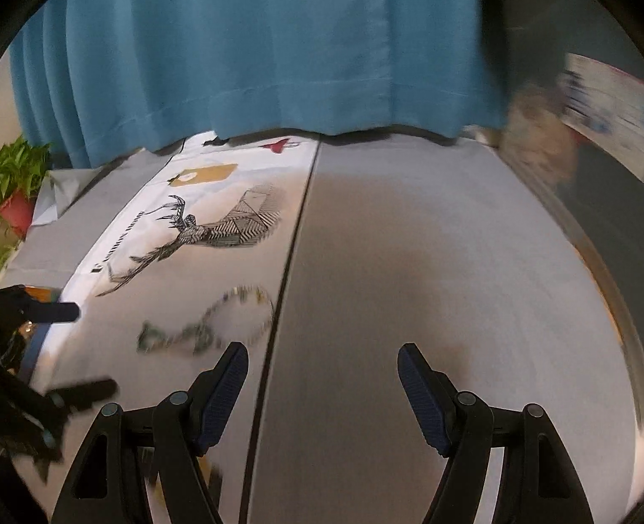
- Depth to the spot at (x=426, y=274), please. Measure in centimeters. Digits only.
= 20.4
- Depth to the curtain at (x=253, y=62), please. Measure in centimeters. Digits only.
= 32.8
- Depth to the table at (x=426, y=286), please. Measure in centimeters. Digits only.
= 19.6
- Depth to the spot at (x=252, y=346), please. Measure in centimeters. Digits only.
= 16.8
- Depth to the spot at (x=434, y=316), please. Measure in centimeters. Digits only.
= 17.6
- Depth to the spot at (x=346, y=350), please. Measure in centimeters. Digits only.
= 16.4
